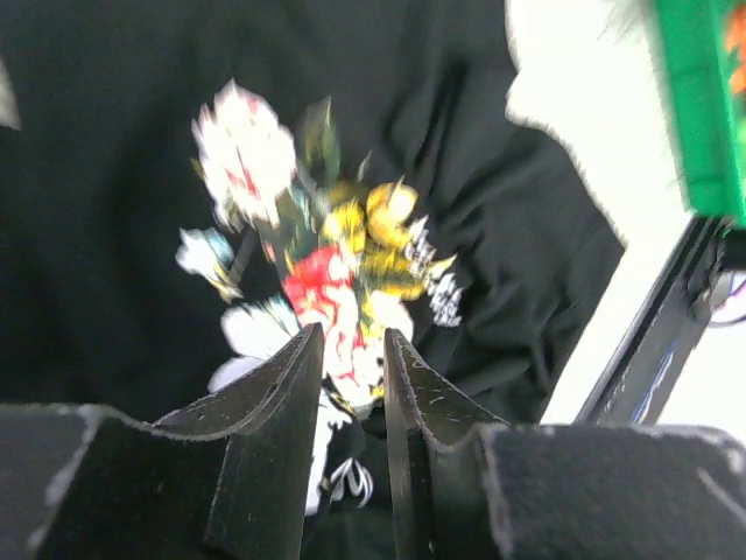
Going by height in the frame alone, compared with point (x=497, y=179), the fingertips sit lower.
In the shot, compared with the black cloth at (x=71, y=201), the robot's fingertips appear lower.
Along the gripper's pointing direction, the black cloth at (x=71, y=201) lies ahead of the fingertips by 0.045 m.
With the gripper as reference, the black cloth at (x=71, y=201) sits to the left.
